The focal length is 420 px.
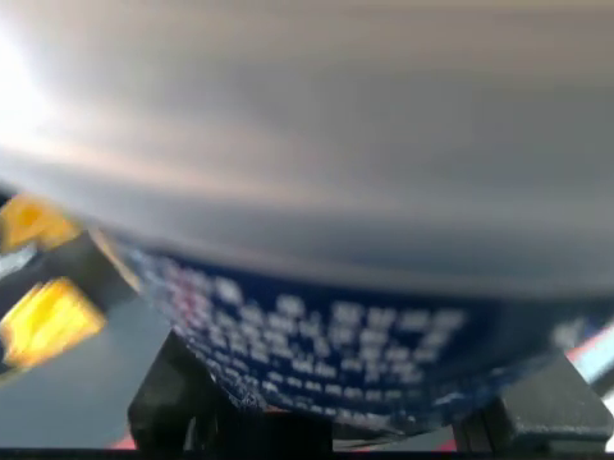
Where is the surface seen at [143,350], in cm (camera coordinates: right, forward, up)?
(-14.5, 36.9, -10.8)

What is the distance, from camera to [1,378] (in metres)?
0.365

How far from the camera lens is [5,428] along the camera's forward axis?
33.6cm

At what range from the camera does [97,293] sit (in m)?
0.416

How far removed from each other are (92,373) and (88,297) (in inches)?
3.34

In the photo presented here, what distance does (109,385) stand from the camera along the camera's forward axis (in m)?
0.351

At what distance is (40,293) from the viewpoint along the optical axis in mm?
339

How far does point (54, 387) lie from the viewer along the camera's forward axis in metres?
0.355

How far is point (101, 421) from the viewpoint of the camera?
1.087 feet

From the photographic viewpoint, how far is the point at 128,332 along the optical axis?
38.3cm

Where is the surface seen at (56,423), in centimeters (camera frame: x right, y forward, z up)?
(-20.3, 33.4, -15.8)

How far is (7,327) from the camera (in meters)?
0.341

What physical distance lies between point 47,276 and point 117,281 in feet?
0.302

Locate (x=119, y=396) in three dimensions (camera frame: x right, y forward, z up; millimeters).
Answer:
(-156, 343, -139)
